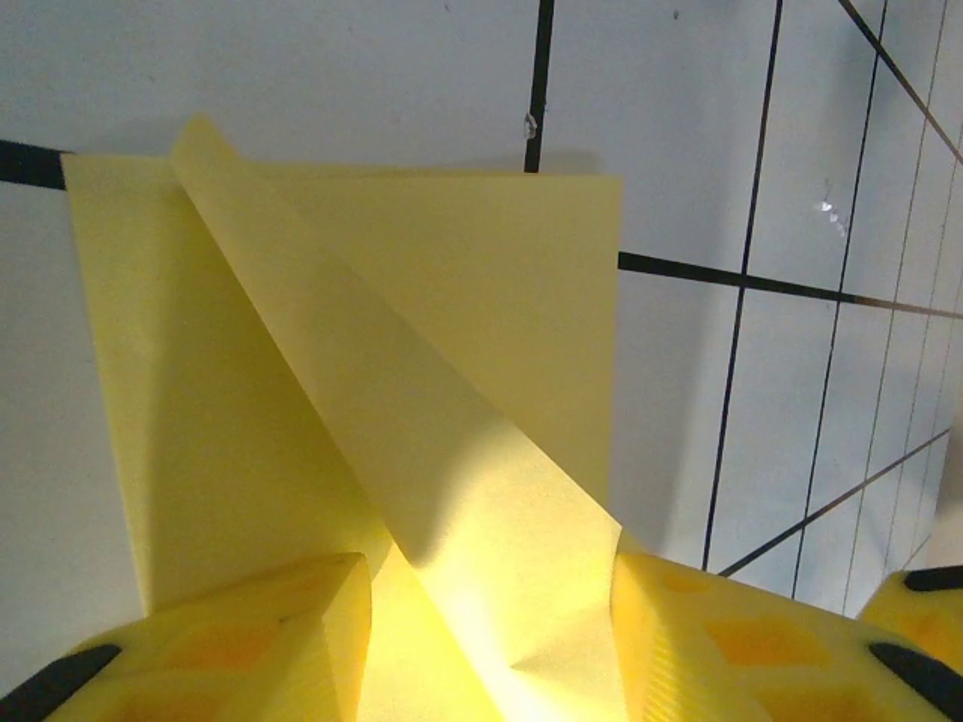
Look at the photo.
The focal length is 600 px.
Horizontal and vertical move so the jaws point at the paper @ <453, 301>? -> 0.6 centimetres left / 3.7 centimetres up.
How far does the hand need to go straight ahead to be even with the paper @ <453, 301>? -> About 2.7 centimetres.
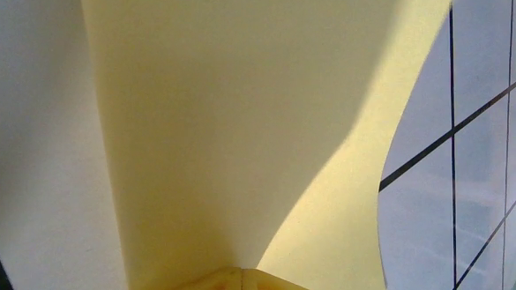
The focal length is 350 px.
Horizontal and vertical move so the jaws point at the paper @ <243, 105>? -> 0.1 centimetres right / 4.6 centimetres up.
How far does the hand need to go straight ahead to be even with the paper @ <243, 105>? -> About 1.4 centimetres.
